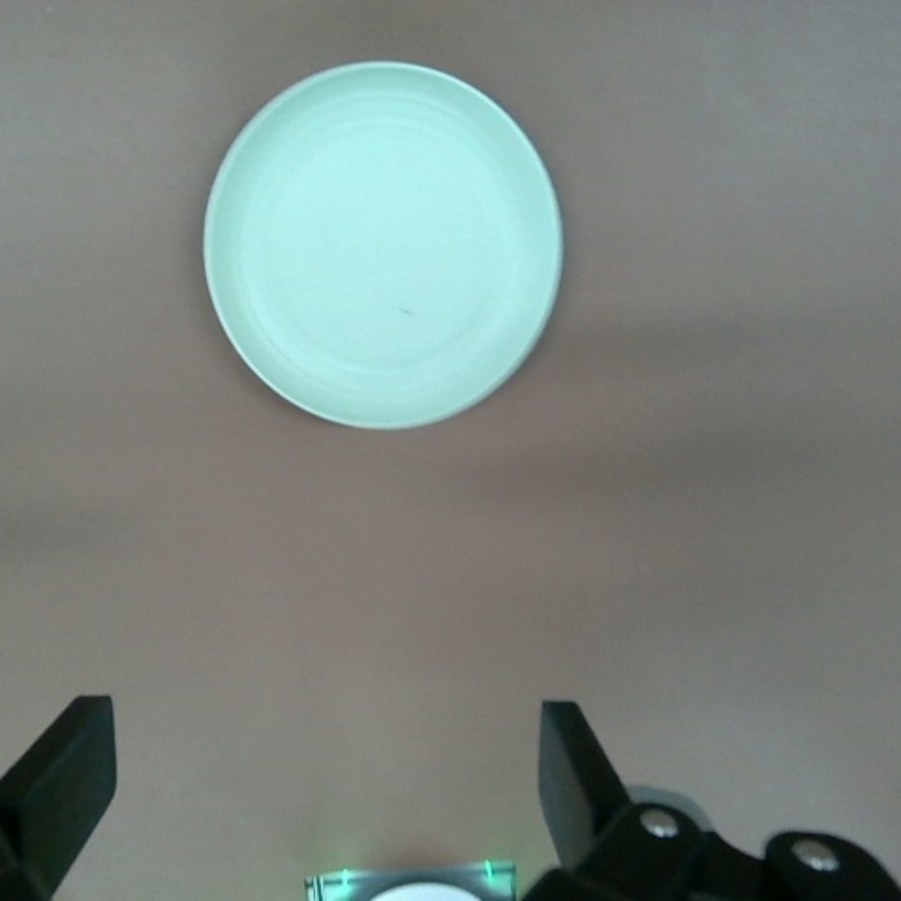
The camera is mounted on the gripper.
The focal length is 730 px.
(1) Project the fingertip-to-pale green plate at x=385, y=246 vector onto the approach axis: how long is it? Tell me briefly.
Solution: Looks like 13 inches.
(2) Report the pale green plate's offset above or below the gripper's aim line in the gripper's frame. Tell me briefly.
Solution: Just 6 inches up.
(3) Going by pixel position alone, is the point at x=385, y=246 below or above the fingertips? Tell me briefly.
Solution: In the picture, the point at x=385, y=246 is above the fingertips.
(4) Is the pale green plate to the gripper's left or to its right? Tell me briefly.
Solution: Right, judging by the image.
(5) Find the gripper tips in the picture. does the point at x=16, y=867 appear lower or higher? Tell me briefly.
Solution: The point at x=16, y=867 is lower in the picture.
